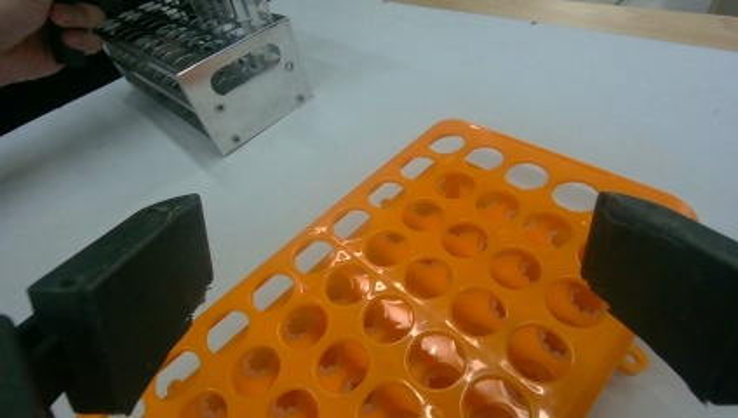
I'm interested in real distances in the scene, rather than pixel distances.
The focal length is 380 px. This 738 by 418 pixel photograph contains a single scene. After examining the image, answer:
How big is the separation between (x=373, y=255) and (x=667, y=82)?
0.256 m

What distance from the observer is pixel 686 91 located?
0.832 feet

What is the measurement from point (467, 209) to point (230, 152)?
22.7 centimetres

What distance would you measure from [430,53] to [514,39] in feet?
0.252

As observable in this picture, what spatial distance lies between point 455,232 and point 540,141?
131 mm

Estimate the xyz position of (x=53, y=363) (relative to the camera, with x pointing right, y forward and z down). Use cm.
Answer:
(-4.6, 5.5, 2.3)

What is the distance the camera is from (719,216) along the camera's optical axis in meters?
0.187

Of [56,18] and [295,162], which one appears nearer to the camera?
[295,162]

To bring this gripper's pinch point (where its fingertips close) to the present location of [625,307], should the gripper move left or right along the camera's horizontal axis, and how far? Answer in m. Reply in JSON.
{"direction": "right", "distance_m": 0.043}

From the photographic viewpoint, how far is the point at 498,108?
0.931ft

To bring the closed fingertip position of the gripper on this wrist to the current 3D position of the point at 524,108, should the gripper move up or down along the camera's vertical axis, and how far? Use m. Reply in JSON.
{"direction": "up", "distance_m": 0.080}

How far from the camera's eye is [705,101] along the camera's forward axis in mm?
243

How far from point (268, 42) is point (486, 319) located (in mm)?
268

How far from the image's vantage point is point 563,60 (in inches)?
12.16

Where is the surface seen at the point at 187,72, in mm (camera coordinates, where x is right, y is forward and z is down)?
(-129, 268, -97)

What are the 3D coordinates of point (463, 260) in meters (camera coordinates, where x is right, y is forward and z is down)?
(0.037, 0.145, 0.020)

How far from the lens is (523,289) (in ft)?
0.436

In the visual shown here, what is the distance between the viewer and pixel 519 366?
0.392 feet

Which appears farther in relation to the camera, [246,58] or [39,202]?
[39,202]

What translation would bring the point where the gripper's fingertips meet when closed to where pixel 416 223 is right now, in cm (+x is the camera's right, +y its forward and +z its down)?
(1.3, 5.5, 0.0)

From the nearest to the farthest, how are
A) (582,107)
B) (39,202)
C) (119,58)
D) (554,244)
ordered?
1. (554,244)
2. (582,107)
3. (39,202)
4. (119,58)

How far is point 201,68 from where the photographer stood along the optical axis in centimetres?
27.3

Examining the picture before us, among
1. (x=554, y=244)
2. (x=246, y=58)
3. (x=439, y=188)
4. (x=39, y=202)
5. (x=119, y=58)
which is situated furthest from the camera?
(x=119, y=58)

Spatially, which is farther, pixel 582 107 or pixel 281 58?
pixel 281 58

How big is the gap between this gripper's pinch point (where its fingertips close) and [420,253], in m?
0.043

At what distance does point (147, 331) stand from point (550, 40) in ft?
1.229

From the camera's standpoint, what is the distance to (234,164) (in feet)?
1.006
